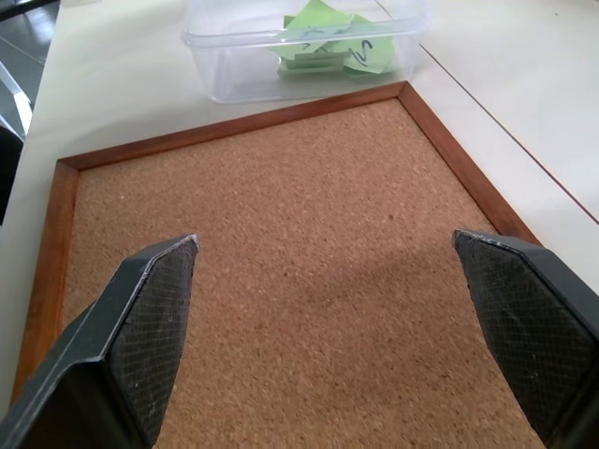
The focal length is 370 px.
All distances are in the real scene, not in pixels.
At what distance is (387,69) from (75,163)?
0.274 metres

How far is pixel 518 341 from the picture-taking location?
0.073 m

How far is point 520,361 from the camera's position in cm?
7.3

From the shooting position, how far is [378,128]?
11.28 inches

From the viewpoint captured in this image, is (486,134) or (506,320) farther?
(486,134)

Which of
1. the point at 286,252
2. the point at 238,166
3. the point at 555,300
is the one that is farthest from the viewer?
the point at 238,166

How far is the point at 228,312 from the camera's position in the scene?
7.98 inches

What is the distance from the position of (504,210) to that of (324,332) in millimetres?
137

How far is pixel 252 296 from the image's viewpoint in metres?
0.208

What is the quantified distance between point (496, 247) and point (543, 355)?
0.023 meters

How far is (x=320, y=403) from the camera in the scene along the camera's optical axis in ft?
0.564

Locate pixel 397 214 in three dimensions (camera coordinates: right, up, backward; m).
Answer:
(0.065, 0.006, -0.235)

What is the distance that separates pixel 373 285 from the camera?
0.206 m

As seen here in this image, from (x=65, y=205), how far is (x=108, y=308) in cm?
23.8

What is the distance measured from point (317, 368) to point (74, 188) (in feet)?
0.722

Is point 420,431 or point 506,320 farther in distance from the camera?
point 420,431

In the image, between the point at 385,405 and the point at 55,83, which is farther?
the point at 55,83

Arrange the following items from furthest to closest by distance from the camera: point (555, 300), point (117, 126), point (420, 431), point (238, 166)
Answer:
point (117, 126) → point (238, 166) → point (420, 431) → point (555, 300)

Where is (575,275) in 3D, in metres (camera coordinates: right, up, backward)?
(0.051, -0.009, -0.067)

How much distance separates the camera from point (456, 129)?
289 millimetres

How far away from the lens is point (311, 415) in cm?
16.9

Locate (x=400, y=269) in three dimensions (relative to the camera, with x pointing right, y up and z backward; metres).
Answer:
(0.060, -0.026, -0.211)

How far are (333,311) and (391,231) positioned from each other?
0.065 m
